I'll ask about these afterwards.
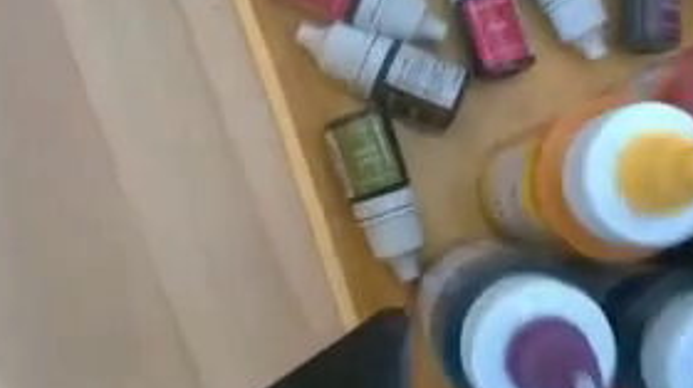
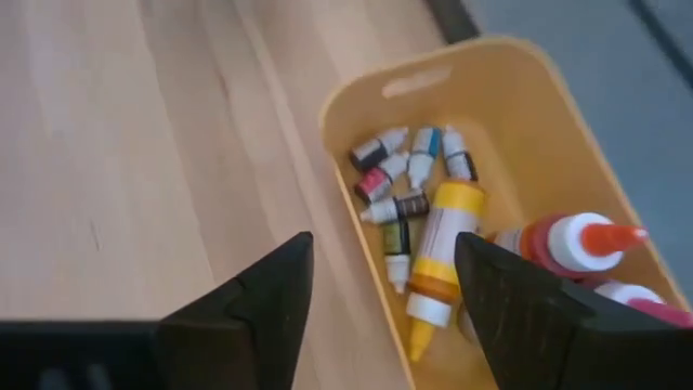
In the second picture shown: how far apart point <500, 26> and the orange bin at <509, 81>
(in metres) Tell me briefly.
From point <500, 26> to the orange bin at <509, 81> it is 0.114 m.
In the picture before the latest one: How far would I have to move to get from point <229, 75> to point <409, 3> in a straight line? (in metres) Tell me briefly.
Straight-line distance, point <229, 75> to point <409, 3>: 0.056 m.
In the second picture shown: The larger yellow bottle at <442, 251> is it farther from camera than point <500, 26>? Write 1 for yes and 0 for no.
0
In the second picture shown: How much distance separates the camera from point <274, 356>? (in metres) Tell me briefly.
The camera sees point <274, 356> at a depth of 0.076 m.
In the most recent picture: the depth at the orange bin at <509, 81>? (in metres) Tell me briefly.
The distance from the camera to the orange bin at <509, 81> is 0.226 m.
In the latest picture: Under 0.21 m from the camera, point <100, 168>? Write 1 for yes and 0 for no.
0
